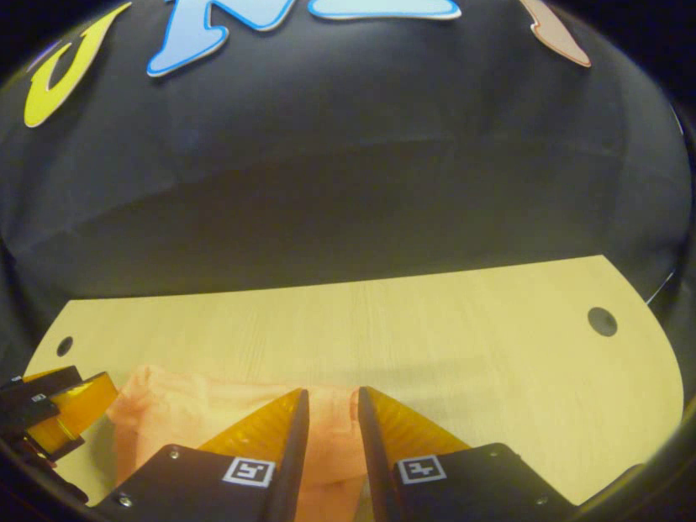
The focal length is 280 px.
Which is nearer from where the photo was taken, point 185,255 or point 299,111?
point 299,111

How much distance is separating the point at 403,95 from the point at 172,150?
0.867 ft

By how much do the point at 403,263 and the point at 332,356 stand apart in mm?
169

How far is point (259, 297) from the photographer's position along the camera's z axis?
0.367m

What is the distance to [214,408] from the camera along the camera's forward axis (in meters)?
0.204

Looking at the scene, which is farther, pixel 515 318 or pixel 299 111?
pixel 515 318

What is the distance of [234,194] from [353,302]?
8.36 inches

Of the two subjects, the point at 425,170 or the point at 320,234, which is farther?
the point at 320,234

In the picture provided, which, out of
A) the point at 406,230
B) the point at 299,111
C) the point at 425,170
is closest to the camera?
the point at 299,111

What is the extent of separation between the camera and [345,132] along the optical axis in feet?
0.821

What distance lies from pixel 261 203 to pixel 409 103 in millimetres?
208

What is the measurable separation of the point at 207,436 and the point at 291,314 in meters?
0.199

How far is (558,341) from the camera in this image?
0.768ft

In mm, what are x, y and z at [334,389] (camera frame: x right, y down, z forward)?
(-11, 135, 224)

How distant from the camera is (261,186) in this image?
0.933ft

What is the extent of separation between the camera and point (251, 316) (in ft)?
1.093

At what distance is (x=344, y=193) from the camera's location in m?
0.295

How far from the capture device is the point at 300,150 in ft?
0.857

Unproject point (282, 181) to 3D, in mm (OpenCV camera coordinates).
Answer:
(-72, -101, 283)

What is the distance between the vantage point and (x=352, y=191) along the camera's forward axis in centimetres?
29.3

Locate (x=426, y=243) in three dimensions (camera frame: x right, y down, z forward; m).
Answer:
(0.102, -0.027, 0.339)

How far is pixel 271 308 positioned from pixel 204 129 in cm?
26.9

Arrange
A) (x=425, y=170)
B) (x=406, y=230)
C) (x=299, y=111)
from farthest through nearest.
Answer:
(x=406, y=230) > (x=425, y=170) > (x=299, y=111)
